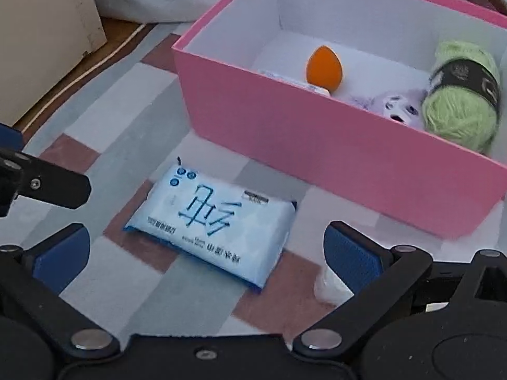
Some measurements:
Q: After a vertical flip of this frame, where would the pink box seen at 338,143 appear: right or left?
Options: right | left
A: right
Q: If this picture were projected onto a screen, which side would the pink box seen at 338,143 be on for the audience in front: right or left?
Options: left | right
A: right
